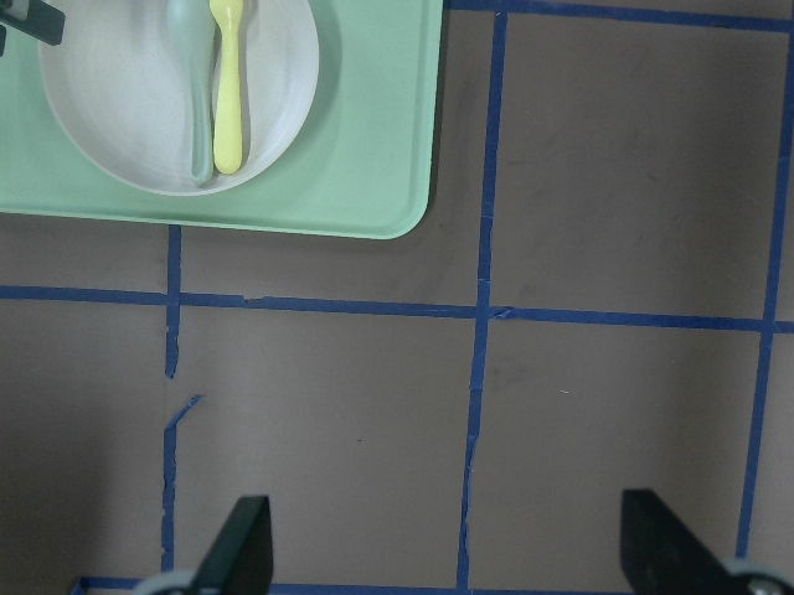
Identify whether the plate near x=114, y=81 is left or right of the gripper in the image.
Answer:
left
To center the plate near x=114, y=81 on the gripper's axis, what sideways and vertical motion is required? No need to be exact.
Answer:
left 23 centimeters, up 19 centimeters
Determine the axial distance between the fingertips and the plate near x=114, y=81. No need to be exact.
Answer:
29 centimeters
